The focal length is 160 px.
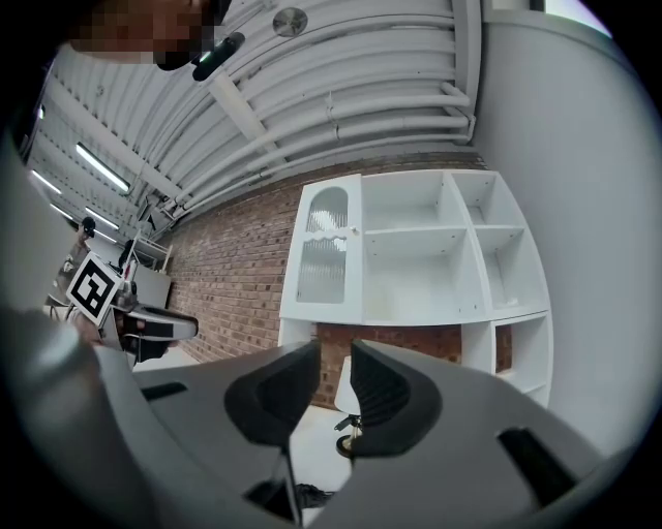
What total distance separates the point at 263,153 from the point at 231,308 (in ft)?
5.052

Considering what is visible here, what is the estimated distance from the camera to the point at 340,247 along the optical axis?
0.570 metres

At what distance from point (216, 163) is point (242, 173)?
81.3 centimetres

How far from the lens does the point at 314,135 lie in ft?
3.791

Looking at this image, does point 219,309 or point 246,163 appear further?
point 246,163

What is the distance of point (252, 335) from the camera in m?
0.925

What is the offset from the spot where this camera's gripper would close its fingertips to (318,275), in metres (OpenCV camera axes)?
(-0.046, -0.007, 0.454)

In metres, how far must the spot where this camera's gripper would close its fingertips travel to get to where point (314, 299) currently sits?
0.434

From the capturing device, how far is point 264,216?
134.4 cm

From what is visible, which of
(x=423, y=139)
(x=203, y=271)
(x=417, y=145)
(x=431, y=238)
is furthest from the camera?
(x=203, y=271)

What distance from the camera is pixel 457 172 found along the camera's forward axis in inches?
21.84

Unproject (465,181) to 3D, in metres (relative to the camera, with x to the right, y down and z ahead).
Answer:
(0.659, -0.404, 0.576)

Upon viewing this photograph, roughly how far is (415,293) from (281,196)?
4.470 feet

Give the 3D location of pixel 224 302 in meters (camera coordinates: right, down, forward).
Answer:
(-0.888, 0.327, 1.116)

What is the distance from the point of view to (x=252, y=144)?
3.545 feet

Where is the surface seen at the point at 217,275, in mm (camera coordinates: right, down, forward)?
(-1081, 119, 1270)

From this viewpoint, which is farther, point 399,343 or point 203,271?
point 203,271

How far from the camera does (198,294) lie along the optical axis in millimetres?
1286

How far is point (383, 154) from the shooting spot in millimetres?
1198

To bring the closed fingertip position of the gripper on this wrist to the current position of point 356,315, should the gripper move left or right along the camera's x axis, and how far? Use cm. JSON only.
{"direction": "right", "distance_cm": 8.0}

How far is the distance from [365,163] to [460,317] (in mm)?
1319

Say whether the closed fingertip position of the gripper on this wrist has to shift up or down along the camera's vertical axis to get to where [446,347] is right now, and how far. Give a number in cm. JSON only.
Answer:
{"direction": "down", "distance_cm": 35.0}

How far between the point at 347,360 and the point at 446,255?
2.124 feet

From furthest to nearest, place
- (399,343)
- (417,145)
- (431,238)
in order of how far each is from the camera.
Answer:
1. (417,145)
2. (399,343)
3. (431,238)

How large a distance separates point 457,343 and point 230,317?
4.800 feet

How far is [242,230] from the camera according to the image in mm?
1380

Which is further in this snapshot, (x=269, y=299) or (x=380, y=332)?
(x=269, y=299)
